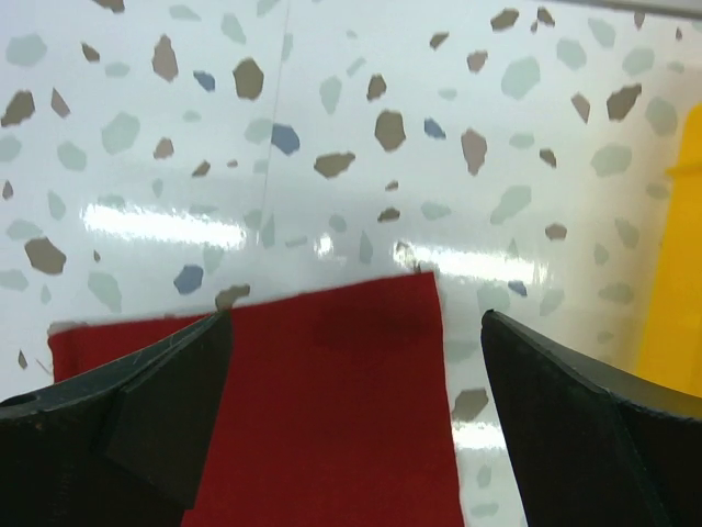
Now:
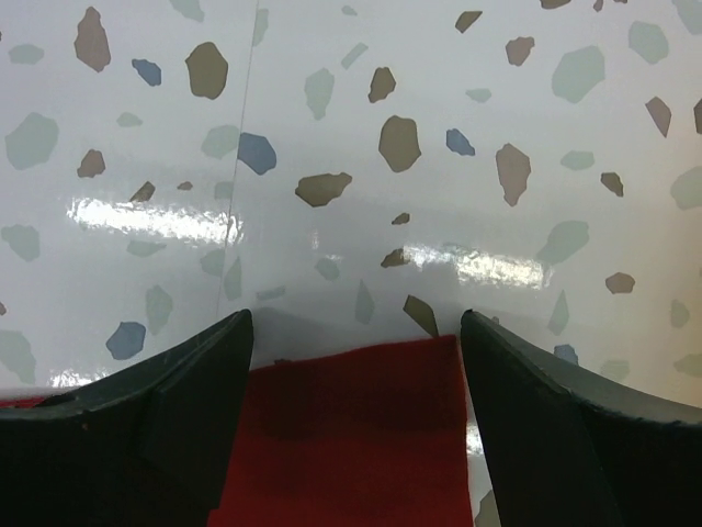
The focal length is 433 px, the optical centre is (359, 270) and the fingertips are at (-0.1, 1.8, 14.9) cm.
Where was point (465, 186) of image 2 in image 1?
[439, 160]
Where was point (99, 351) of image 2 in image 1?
[168, 288]
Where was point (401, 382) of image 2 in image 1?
[393, 306]
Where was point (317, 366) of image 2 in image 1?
[330, 295]
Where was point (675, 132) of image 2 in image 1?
[593, 119]
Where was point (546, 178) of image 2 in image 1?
[499, 154]
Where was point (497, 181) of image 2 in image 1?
[462, 157]
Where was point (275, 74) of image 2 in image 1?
[298, 80]
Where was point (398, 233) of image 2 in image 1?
[390, 196]
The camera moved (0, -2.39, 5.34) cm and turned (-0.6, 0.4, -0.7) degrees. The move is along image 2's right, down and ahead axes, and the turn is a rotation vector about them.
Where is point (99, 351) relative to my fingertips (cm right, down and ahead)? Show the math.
Match in image 1: (168, 288)
Lens distortion: small
Corrected for the turn = (168, 288) rotated by (0.6, -0.4, 0.7) degrees = (164, 281)
Parallax in y = 281 - 351 = -70 px
Pixels from centre = 281 - 270 = 11 px
Depth = (focal length · move down - pixels from centre · move ahead) / parallax = (433 · (-2.39) - 11 · 5.34) / (-70) = (-1034.87 - 58.74) / (-70) = -1093.61 / (-70) = 15.6 cm
Right of the camera ≈ -9.5 cm
Down from the camera ≈ 3.0 cm
From the fingertips = (right, down, depth) - fingertips = (-9.5, 3.0, 15.6) - (-0.1, 1.8, 14.9) = (-9.4, 1.2, 0.7) cm
Between the fingers? no
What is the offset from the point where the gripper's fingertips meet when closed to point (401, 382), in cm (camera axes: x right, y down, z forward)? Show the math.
Match in image 1: (393, 306)
Lens distortion: small
Corrected for the turn = (393, 306) rotated by (0.6, -0.4, 0.7) degrees = (390, 302)
Parallax in y = 302 - 382 = -80 px
Pixels from centre = 302 - 270 = 32 px
Depth = (focal length · move down - pixels from centre · move ahead) / parallax = (433 · (-2.39) - 32 · 5.34) / (-80) = (-1034.87 - 170.88) / (-80) = -1205.75 / (-80) = 15.1 cm
Right of the camera = (x - centre x) · depth / focal length = (401 - 359) · 15.1 / 433 = 1.5 cm
Down from the camera = (y - centre y) · depth / focal length = (382 - 270) · 15.1 / 433 = 3.9 cm
From the fingertips = (right, down, depth) - fingertips = (1.5, 3.9, 15.1) - (-0.1, 1.8, 14.9) = (1.6, 2.1, 0.2) cm
Between the fingers? maybe
